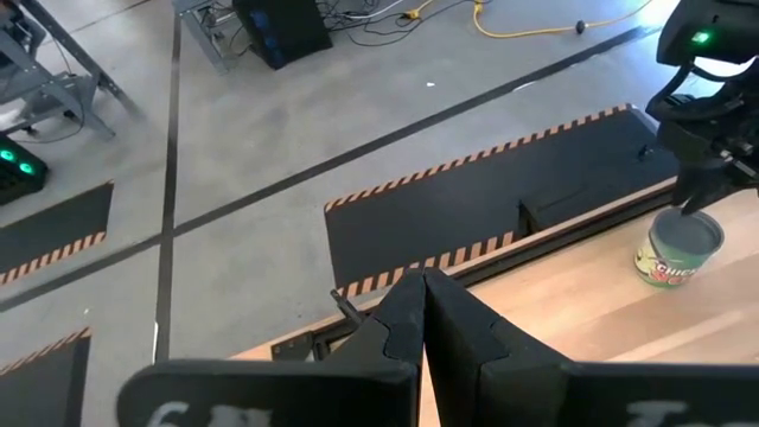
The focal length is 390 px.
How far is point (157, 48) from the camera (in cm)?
336.4
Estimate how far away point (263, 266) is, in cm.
172.7
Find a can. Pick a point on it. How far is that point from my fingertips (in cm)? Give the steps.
Where the fingertips would meet: pixel (418, 284), depth: about 11.0 cm
Can: pixel (678, 248), depth: about 41.4 cm
Forward = object depth - fingertip depth = 41.4 - 11.0 = 30.4 cm
Right of the fingertips: about 31.3 cm
Down from the fingertips: about 1.5 cm
Distance = sqrt(forward^2 + right^2 + down^2) = sqrt(30.4^2 + 31.3^2 + 1.5^2) = 43.7 cm
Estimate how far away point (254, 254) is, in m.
1.783
